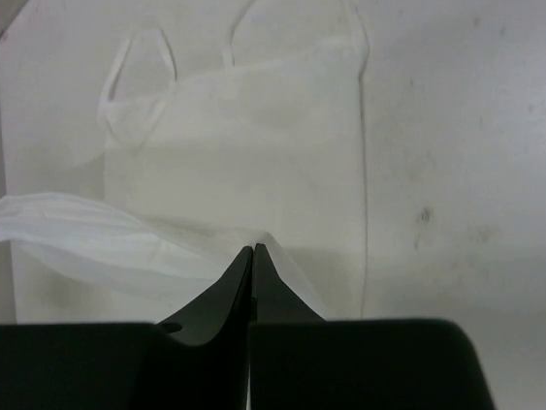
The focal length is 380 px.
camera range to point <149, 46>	39 centimetres
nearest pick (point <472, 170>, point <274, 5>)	point <472, 170>
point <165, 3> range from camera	37 centimetres
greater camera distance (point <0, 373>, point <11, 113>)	point <11, 113>
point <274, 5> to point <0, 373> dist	31 centimetres
